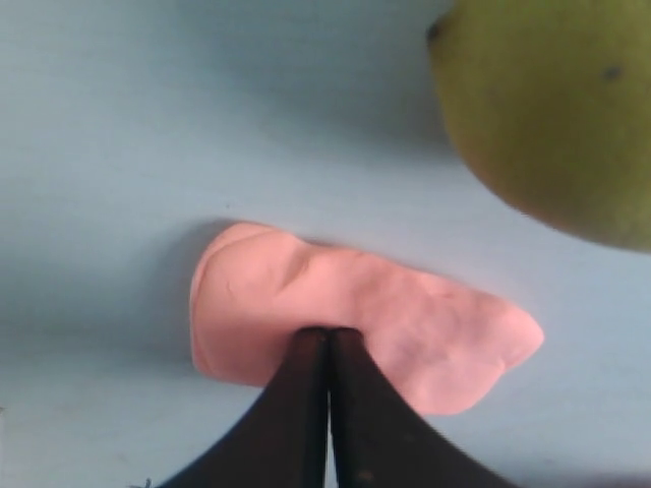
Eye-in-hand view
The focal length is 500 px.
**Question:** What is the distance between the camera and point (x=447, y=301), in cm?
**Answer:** 11.5 cm.

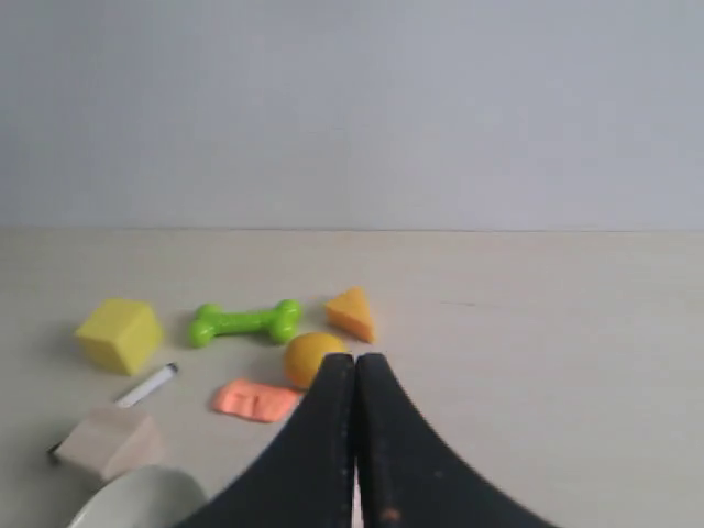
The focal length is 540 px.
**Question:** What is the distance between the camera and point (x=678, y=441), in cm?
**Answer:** 48.6 cm.

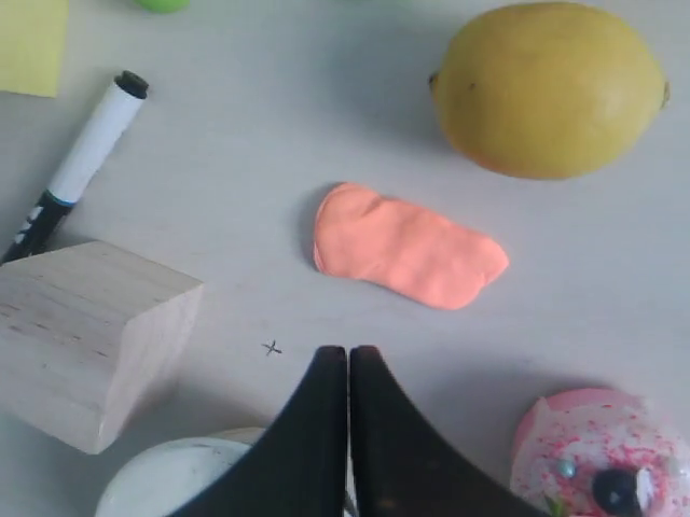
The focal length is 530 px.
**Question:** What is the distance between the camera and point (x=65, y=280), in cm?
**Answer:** 21.8 cm.

